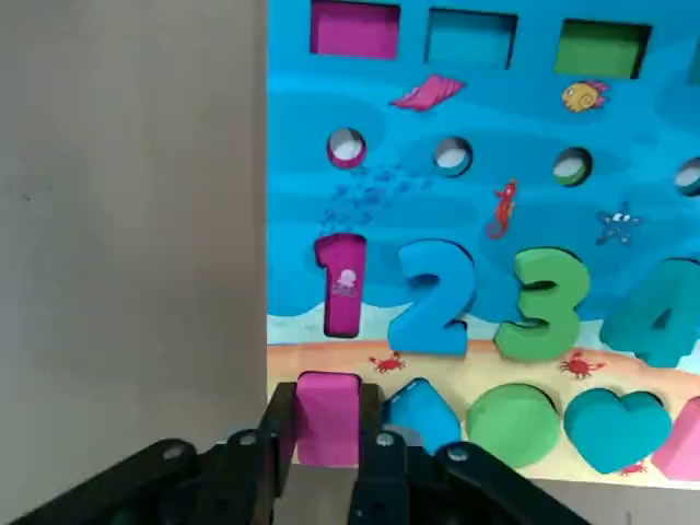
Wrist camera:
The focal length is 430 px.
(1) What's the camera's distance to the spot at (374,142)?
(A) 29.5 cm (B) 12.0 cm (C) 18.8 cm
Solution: (B)
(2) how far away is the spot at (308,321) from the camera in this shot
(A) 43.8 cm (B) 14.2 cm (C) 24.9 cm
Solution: (B)
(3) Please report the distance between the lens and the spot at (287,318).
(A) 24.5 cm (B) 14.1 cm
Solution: (B)
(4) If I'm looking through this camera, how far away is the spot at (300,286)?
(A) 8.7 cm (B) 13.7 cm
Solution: (B)
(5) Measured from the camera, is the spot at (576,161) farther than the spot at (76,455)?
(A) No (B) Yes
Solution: (A)
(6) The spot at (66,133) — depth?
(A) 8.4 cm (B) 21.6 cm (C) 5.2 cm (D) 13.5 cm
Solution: (D)
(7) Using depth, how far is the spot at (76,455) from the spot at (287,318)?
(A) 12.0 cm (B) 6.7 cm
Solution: (A)
